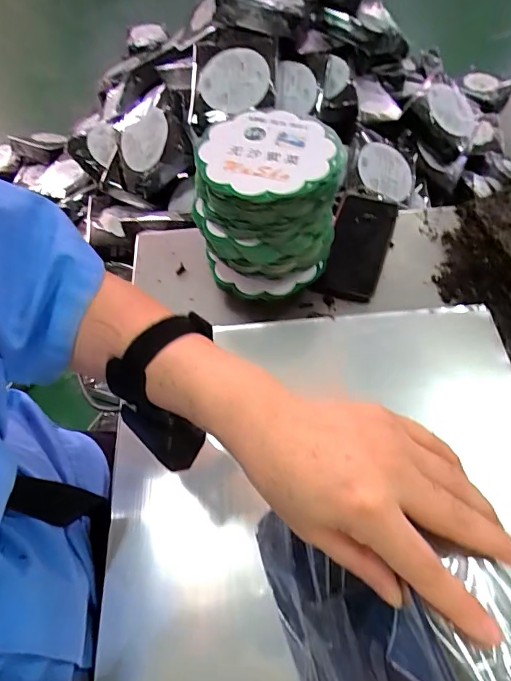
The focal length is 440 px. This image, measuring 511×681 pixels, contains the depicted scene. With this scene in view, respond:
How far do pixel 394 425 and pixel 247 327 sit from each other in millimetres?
290

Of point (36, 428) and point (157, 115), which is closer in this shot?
point (36, 428)

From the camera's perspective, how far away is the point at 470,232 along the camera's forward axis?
54.0 centimetres

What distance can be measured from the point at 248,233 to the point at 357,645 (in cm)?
34.1

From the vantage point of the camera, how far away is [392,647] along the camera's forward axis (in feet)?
0.753

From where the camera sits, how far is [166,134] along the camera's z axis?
38.73 inches

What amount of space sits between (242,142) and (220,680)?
74.9 cm

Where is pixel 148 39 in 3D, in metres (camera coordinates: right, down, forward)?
(-0.446, -1.255, 1.836)

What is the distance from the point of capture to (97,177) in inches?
44.05

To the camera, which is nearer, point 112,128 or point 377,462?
point 377,462

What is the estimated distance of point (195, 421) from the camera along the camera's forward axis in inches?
10.29

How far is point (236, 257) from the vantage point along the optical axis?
1.483 ft

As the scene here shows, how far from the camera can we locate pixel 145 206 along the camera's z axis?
1.128 meters

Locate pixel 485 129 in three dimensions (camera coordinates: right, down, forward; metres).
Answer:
(0.667, -0.611, 1.276)

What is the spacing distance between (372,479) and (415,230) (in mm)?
454

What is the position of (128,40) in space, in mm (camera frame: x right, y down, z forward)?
(-582, -1374, 2018)

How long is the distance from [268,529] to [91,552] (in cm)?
15.8

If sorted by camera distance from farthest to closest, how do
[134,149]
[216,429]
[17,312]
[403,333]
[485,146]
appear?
[485,146], [134,149], [403,333], [17,312], [216,429]

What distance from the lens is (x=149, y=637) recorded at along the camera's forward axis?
551mm

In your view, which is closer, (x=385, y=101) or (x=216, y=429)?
(x=216, y=429)

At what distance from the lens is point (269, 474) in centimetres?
22.8

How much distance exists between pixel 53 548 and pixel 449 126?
3.815 feet

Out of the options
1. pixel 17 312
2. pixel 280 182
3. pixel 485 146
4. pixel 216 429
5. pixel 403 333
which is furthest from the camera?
pixel 485 146
